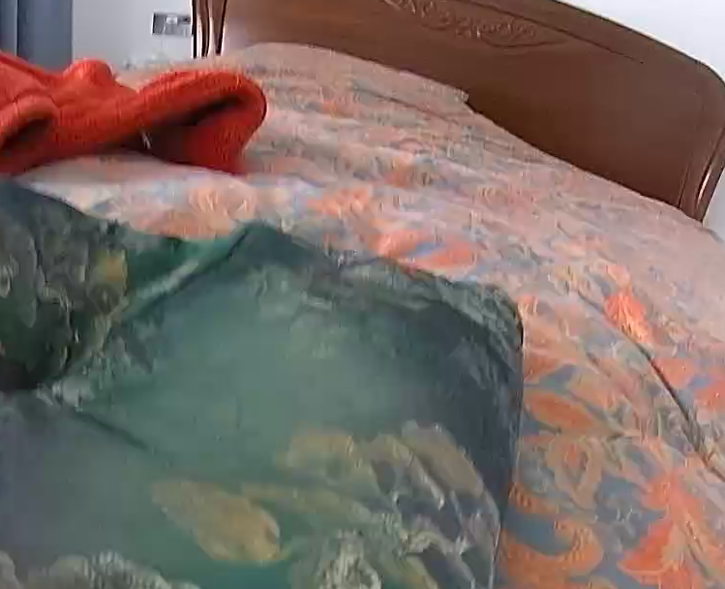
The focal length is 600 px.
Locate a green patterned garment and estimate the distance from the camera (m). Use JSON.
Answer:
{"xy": [199, 445], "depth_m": 0.163}

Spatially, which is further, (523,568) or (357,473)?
(523,568)

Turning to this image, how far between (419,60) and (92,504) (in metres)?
1.786

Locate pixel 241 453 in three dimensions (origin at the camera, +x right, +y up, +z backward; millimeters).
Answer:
(-34, -45, -163)

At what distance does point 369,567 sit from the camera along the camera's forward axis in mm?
142

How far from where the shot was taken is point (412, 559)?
0.150 m

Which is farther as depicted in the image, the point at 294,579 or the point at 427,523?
the point at 427,523

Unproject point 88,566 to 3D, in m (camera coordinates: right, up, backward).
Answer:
(-0.062, -0.062, -0.116)

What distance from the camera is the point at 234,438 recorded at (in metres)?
0.168

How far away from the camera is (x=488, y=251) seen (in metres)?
0.594

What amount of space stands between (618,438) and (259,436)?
0.266 m

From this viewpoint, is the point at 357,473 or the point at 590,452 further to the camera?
the point at 590,452

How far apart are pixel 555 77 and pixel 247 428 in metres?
1.754

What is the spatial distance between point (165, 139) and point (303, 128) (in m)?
0.438

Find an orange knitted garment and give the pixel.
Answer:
(54, 106)

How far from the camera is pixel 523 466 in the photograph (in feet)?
0.972

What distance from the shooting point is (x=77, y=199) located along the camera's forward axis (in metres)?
0.506

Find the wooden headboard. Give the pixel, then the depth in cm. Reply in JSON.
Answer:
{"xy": [490, 47], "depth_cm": 167.2}

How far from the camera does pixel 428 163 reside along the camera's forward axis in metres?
0.979

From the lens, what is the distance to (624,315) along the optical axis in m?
0.562
